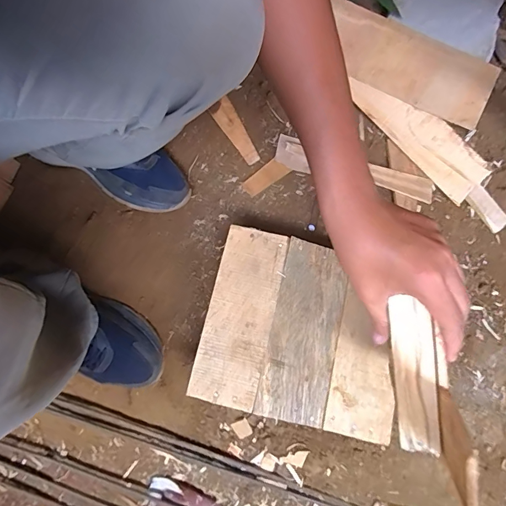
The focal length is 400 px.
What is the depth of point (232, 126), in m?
0.724
